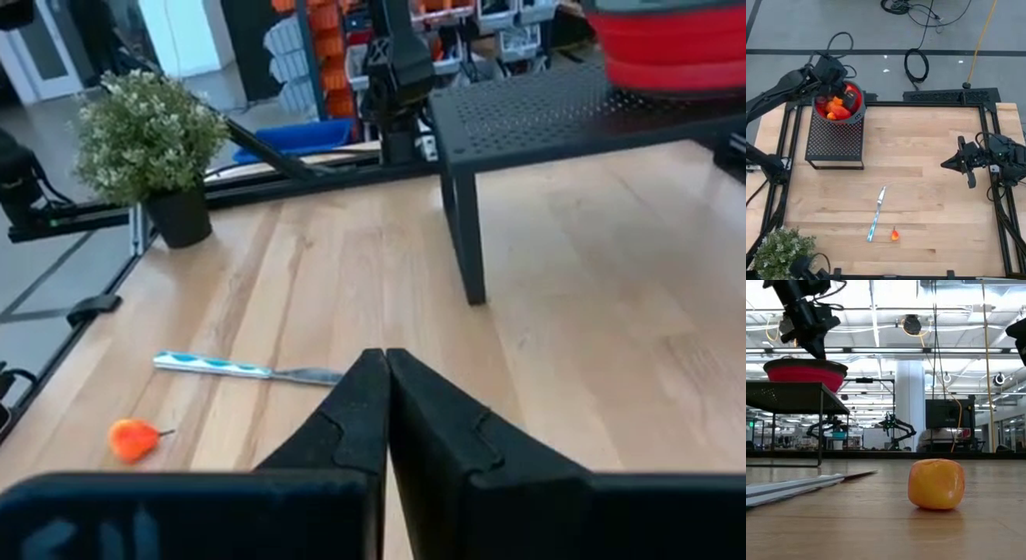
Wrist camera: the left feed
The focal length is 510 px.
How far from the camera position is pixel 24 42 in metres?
4.897

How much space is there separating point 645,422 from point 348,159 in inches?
21.72

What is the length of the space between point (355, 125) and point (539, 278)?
2210mm

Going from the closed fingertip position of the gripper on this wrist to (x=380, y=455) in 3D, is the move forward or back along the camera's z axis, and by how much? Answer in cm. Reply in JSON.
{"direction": "back", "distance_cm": 4.7}

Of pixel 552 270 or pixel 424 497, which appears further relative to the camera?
pixel 552 270

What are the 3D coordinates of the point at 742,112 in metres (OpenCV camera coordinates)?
(0.251, -0.114, 0.361)

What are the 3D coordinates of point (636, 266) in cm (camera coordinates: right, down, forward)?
(23.3, -1.2, 46.5)

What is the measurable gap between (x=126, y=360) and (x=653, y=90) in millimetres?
507

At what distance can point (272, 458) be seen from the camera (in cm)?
6.1

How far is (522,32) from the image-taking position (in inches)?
83.73

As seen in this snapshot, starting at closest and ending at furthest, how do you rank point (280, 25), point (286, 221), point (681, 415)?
point (681, 415) < point (286, 221) < point (280, 25)

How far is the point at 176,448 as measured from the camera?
364mm

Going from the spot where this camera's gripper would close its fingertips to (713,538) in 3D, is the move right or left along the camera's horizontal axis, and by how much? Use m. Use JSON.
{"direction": "right", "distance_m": 0.022}

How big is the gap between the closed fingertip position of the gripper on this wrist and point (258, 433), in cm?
28.7

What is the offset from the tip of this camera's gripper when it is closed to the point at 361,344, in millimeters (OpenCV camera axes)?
(-13, 36, 323)

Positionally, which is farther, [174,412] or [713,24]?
[174,412]

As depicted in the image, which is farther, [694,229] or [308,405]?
[694,229]

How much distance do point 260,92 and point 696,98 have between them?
4837 millimetres

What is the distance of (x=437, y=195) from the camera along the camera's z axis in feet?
2.162

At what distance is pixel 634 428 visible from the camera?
326mm

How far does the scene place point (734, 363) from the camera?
0.358 m

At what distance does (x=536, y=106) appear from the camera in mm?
451

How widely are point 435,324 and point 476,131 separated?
0.166 meters

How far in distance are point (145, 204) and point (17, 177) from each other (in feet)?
0.948

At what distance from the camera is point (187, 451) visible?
361 mm

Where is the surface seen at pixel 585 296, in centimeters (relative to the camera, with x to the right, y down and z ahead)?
(17.9, 1.4, 44.1)

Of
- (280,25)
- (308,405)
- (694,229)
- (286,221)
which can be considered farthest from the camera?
(280,25)
